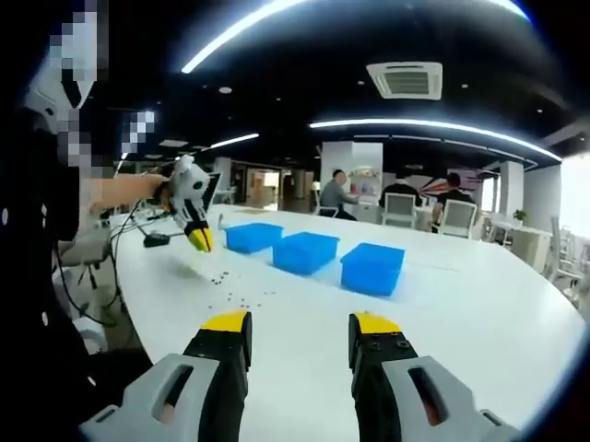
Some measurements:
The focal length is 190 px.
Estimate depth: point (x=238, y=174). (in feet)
15.0
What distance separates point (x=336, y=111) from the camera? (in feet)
10.9
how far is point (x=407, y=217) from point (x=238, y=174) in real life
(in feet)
12.8
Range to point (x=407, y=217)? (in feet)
7.9
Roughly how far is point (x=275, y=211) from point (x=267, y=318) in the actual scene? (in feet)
4.0
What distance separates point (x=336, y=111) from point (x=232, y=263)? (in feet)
12.3
